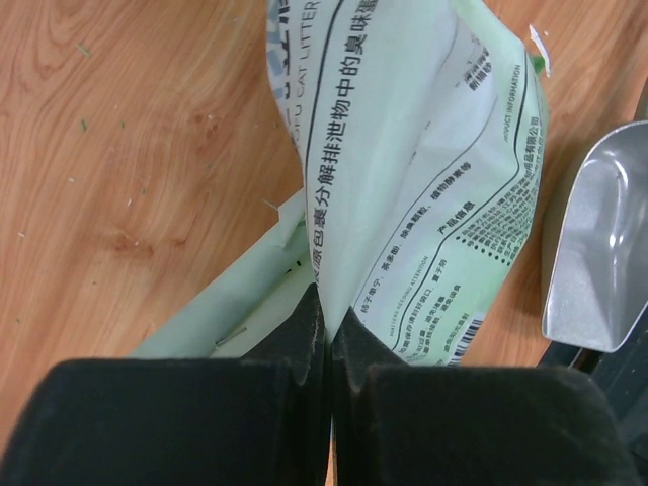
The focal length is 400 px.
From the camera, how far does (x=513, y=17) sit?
0.804 ft

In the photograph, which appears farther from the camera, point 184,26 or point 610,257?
point 610,257

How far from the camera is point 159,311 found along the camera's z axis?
25.7 centimetres

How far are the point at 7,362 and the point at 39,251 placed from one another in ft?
0.26

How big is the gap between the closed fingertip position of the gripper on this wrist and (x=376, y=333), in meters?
0.03

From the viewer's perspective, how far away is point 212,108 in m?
0.24

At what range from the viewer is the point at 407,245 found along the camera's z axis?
0.16 metres

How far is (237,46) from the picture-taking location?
239 millimetres

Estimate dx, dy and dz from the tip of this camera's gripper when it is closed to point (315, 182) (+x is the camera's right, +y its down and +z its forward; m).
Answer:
(-0.003, -0.035, -0.047)

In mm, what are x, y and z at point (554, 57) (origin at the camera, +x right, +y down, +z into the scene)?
(143, -121, 250)

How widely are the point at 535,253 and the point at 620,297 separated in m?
0.06

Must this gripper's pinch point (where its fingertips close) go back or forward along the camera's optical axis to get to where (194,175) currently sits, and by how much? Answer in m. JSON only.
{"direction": "forward", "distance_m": 0.098}

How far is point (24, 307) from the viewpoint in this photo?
0.828ft

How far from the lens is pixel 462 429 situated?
3.1 cm

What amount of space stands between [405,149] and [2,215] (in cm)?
26.6

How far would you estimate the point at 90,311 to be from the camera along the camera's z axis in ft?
0.84

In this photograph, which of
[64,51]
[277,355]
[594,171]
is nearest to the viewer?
[277,355]

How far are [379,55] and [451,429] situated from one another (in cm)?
8.9

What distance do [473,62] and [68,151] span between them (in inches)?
9.36

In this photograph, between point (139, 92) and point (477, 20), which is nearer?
point (477, 20)

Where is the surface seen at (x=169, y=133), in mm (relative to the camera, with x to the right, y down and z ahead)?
(-99, -70, 243)

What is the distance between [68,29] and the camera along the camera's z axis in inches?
9.13

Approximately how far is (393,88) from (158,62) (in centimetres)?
20.0

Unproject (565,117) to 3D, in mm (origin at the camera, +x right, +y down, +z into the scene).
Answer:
(153, -84, 255)

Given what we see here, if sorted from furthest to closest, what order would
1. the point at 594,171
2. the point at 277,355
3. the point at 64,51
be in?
the point at 594,171 → the point at 64,51 → the point at 277,355

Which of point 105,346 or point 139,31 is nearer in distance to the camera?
point 139,31

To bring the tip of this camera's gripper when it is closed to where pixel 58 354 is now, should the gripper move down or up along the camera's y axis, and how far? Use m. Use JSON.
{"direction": "down", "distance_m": 0.053}
